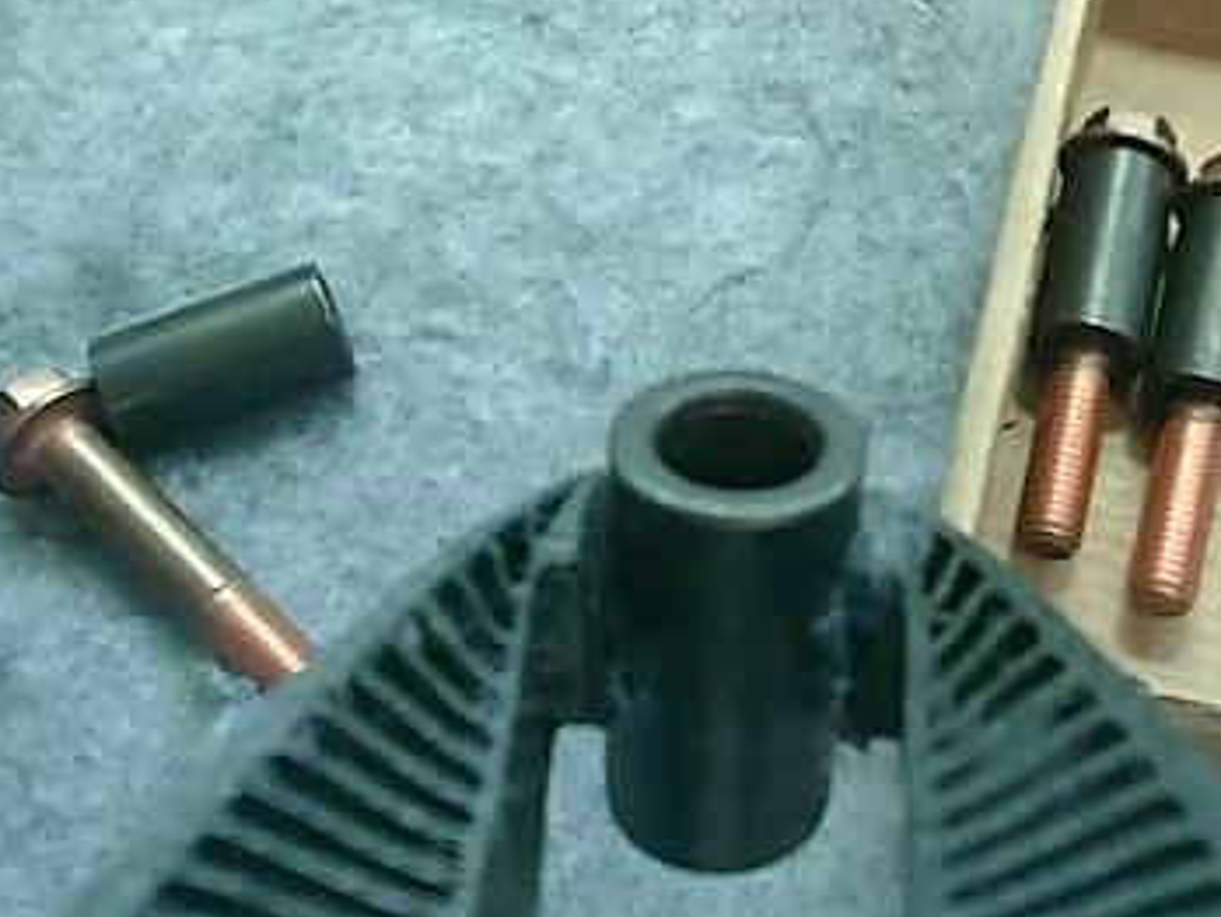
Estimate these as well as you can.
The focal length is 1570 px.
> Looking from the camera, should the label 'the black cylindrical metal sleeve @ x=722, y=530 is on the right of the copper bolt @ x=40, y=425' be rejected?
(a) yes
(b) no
(b)
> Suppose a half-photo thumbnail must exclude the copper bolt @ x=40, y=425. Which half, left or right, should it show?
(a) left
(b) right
(b)
